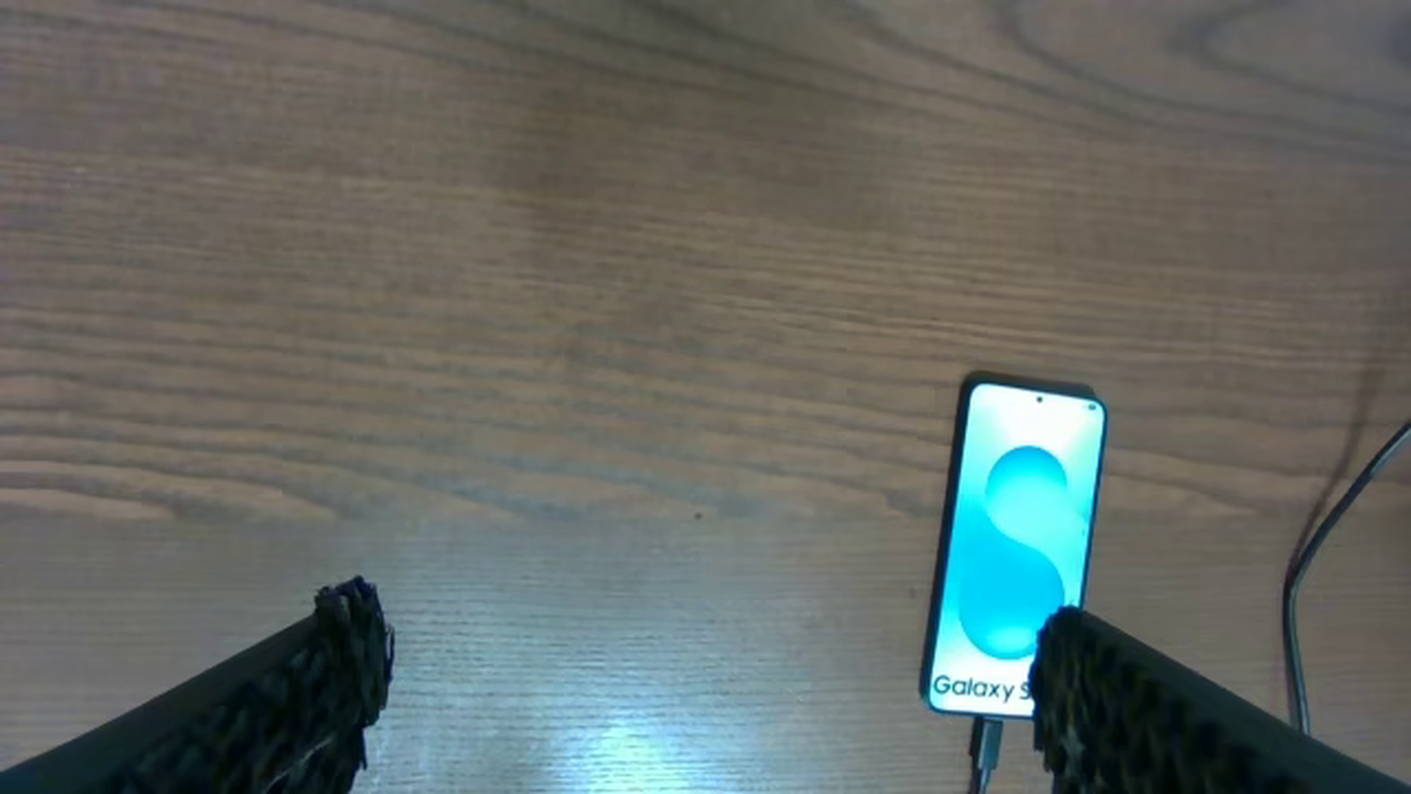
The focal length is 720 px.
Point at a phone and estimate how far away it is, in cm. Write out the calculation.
Pixel: (1030, 426)
Edge pixels: (991, 716), (1037, 382)
Apparent size = √((1037 - 991)² + (716 - 382)²) = 337 px
Real size ≈ 16.1 cm
Depth = focal length · real size / apparent size = 720 · 16.1 / 337 = 34.4 cm
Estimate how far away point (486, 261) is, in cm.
30.6
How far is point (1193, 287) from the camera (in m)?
0.370
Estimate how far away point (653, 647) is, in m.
0.319
